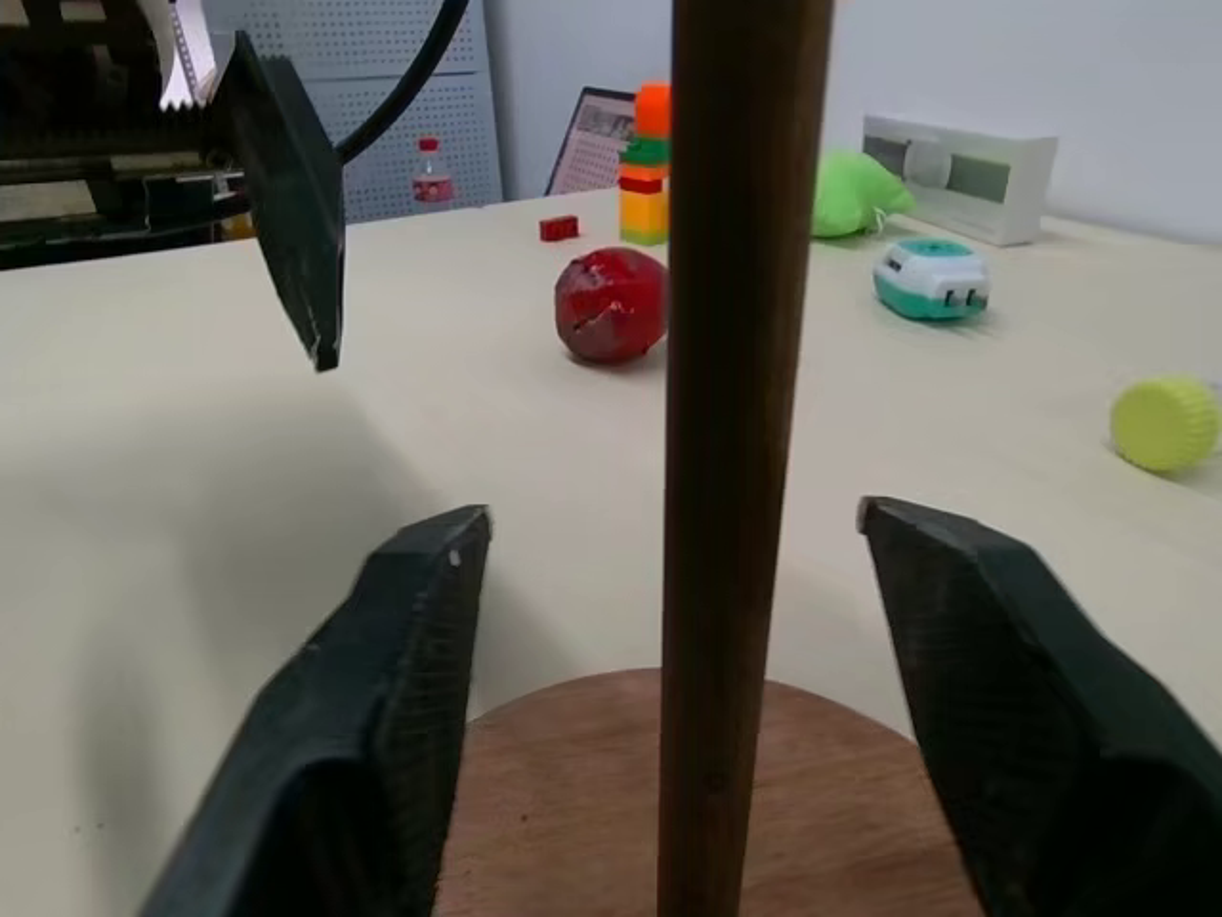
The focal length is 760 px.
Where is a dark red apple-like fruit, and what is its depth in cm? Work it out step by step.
Location: (613, 291)
Edges: (611, 249), (611, 362)
Apparent size = 362 − 249 = 113 px
Real size ≈ 5.4 cm
Depth = focal length × real size ÷ apparent size = 760 × 5.4 ÷ 113 = 36.3 cm
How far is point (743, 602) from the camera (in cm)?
7.7
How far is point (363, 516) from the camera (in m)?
0.261
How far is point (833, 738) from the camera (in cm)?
16.1
